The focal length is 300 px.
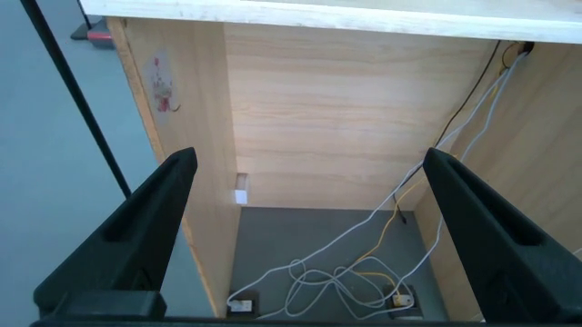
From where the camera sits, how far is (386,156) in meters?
1.082

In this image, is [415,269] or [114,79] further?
[114,79]

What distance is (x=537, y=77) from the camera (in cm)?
73.5

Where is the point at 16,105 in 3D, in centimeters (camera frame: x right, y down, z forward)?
(-134.7, -34.3, 156.0)

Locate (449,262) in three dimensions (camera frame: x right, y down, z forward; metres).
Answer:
(0.536, 0.294, 1.054)

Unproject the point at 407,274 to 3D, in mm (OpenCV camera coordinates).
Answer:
(421, 359, 1120)

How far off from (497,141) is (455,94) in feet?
0.569

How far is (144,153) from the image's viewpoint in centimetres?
152.0

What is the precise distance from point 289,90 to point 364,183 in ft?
1.601

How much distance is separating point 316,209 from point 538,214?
71.9cm

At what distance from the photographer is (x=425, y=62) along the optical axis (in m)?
0.831

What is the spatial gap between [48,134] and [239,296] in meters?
1.197

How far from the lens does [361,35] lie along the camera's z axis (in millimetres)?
780

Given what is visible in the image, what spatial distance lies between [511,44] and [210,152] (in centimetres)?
78.4

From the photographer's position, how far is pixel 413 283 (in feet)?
3.643

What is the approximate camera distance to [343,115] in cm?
95.4

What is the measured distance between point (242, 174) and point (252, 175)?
1.48 inches

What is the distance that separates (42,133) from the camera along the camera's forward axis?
1.458 metres

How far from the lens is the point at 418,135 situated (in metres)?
1.017

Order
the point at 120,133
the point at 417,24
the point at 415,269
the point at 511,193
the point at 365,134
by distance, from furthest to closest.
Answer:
1. the point at 120,133
2. the point at 415,269
3. the point at 365,134
4. the point at 511,193
5. the point at 417,24

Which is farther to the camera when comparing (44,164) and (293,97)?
(44,164)

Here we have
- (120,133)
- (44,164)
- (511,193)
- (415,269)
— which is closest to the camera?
(511,193)

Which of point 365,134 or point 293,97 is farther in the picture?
point 365,134
